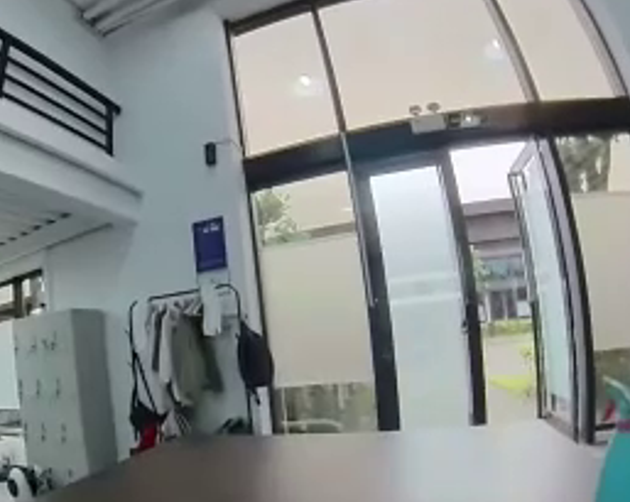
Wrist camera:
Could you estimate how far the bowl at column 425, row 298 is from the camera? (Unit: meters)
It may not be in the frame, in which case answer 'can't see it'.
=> can't see it
Which is more close to camera, pixel column 106, row 495 or pixel column 388, row 270?
=> pixel column 106, row 495
Locate the table and estimate the distance from the camera (meters). It may not be in the frame, in which case answer 'can't see it'.
=> column 427, row 500, 0.56 m
If I'm looking through this camera, how far away is pixel column 185, row 62? (Unit: meters)
=> 3.45
